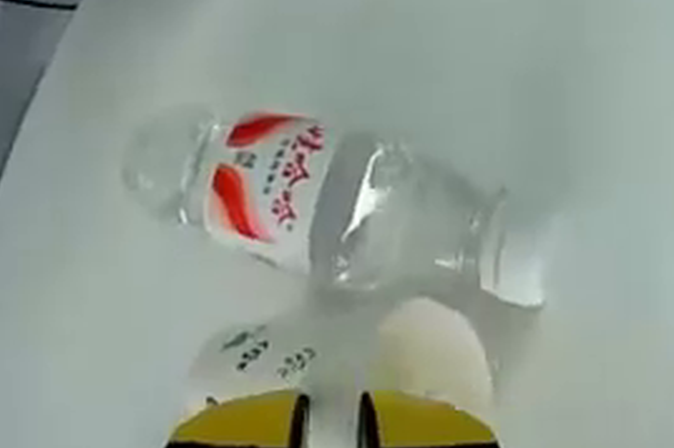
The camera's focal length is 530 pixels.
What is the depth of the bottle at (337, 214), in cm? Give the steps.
True size ≈ 4.9 cm
Edges: (319, 283), (359, 132)
Size in the image = √((359 − 319)² + (283 − 132)²) = 156 px
Depth = focal length × true size ÷ size in the image = 530 × 4.9 ÷ 156 = 16.6 cm
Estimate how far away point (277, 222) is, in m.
0.17
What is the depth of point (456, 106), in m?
0.20
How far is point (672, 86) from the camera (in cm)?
15.7
